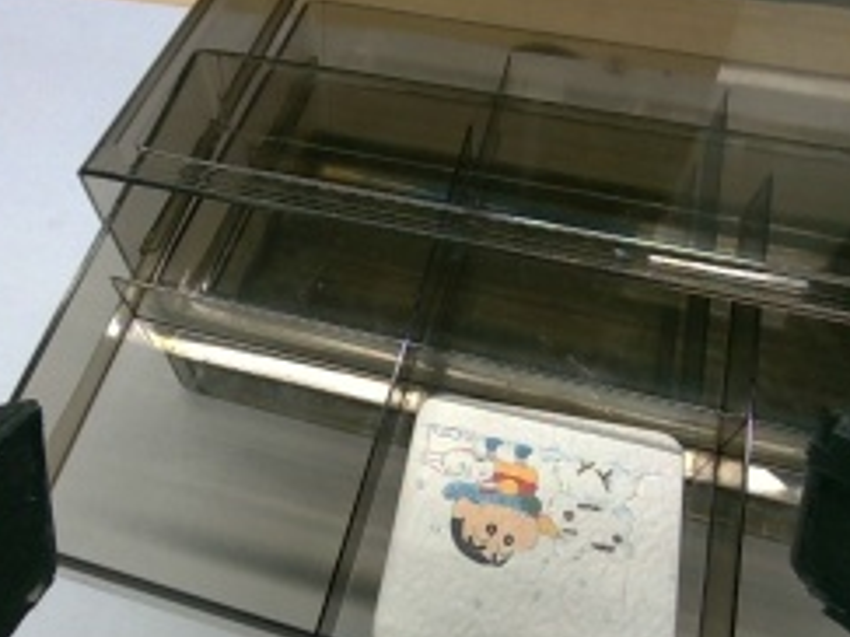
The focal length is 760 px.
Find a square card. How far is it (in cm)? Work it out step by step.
Pixel: (529, 565)
Edges: (396, 521), (677, 578)
Apparent span = √((677 - 396)² + (578 - 521)²) = 287 px
True span ≈ 5.7 cm
Distance from the camera = focal length × true span / apparent span = 760 × 5.7 / 287 = 15.1 cm
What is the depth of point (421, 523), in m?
0.16
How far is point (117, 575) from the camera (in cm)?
13.6
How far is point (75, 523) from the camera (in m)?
0.24
